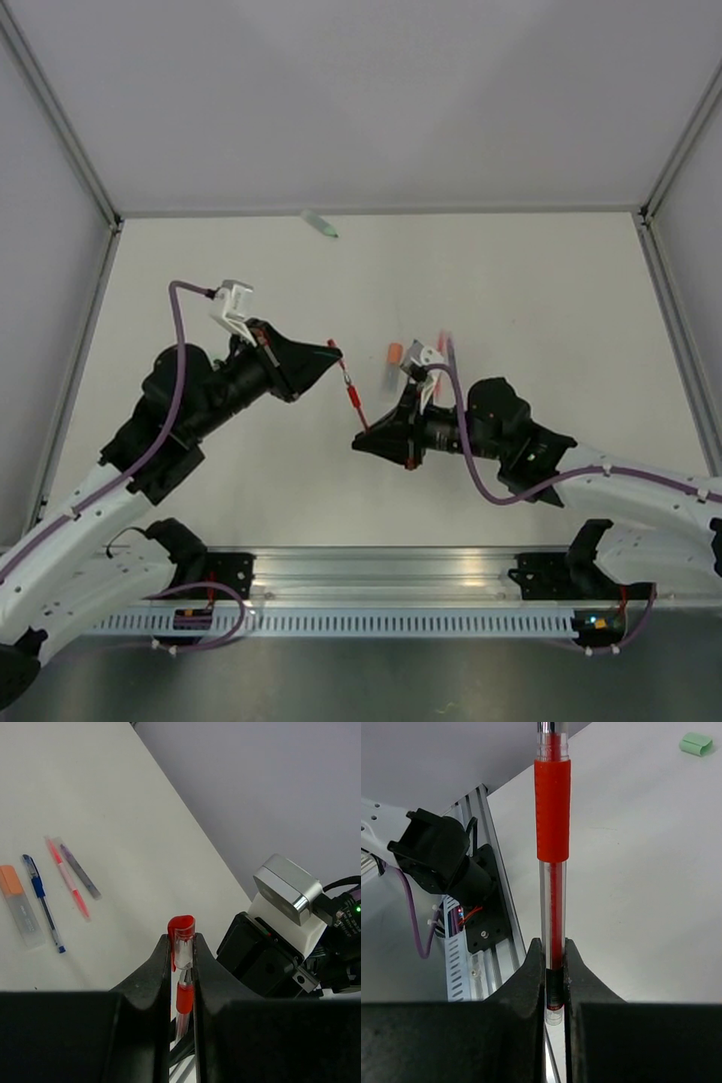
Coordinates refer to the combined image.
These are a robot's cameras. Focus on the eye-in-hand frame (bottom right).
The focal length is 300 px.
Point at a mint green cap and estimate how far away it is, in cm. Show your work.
Location: (697, 743)
Edges: (681, 739), (710, 748)
Apparent size = √((710 − 681)² + (748 − 739)²) = 30 px
True size ≈ 4.0 cm
Depth = focal length × true size ÷ apparent size = 300 × 4.0 ÷ 30 = 40.0 cm
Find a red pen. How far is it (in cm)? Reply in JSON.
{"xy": [551, 860], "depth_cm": 9.3}
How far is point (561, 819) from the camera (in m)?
0.087
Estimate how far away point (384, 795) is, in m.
0.616
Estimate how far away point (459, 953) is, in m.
0.439
